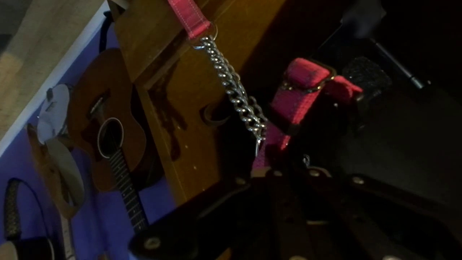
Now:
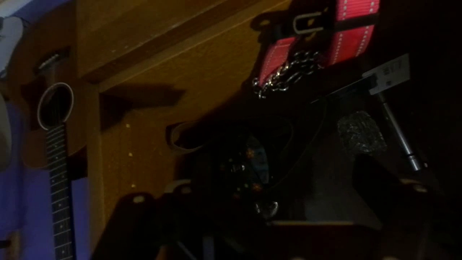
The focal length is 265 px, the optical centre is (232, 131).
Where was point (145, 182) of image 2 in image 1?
[195, 145]
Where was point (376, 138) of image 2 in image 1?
[379, 75]
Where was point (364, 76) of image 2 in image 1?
[342, 21]
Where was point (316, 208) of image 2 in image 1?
[347, 154]
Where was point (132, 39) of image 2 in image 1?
[160, 44]
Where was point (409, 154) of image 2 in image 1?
[410, 76]
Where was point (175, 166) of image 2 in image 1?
[214, 137]
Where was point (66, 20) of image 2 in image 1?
[101, 68]
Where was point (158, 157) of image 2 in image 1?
[200, 131]
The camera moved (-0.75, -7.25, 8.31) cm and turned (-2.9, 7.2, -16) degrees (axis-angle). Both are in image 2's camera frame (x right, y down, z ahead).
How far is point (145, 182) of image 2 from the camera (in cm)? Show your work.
Match in image 1: (195, 145)
Lens distortion: small
Corrected for the turn = (195, 145) rotated by (2.9, -7.2, 16) degrees = (160, 116)
Shift in y = 116 - 182 = -66 px
Pixels from centre = 116 - 131 = -15 px
Depth = (focal length · move down - pixels from centre · move ahead) / shift = (265 · (-7.25) - (-15) · 8.31) / (-66) = (-1921.25 - (-124.65)) / (-66) = -1796.6 / (-66) = 27.2 cm
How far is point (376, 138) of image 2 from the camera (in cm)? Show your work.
Match in image 1: (379, 75)
Lens distortion: small
Corrected for the turn = (379, 75) rotated by (2.9, -7.2, 16) degrees = (350, 101)
Shift in y = 101 - 138 = -37 px
Pixels from centre = 101 - 131 = -30 px
Depth = (focal length · move down - pixels from centre · move ahead) / shift = (265 · (-7.25) - (-30) · 8.31) / (-37) = (-1921.25 - (-249.3)) / (-37) = -1671.95 / (-37) = 45.2 cm
